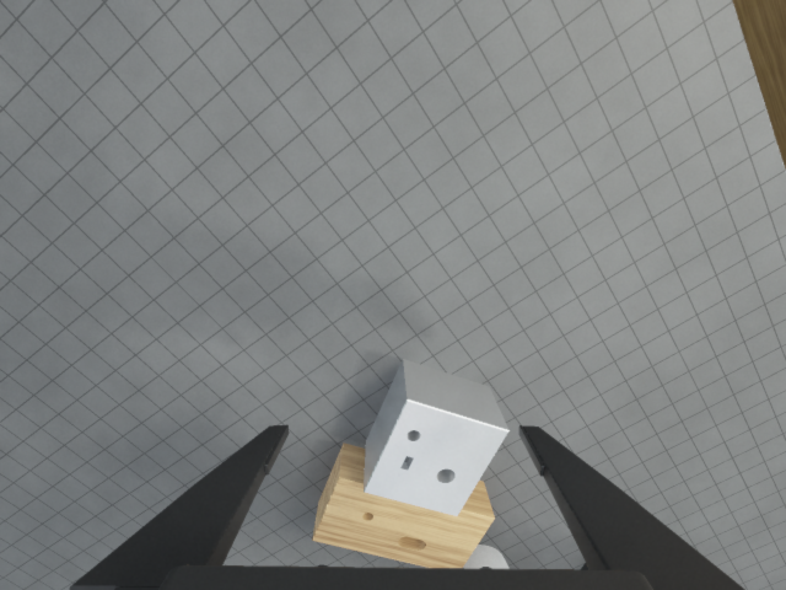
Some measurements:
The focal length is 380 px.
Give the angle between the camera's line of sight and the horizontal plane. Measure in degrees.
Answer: 69
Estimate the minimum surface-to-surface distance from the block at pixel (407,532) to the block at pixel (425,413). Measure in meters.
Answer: 0.006
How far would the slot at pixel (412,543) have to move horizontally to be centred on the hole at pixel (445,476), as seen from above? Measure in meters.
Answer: 0.067
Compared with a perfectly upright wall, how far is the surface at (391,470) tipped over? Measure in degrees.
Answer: 90
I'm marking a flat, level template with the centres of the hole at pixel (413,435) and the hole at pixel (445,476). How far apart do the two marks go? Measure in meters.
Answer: 0.032
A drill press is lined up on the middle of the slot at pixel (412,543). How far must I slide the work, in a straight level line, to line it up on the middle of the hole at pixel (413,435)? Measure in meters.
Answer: 0.091
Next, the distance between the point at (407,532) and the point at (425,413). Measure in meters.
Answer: 0.096
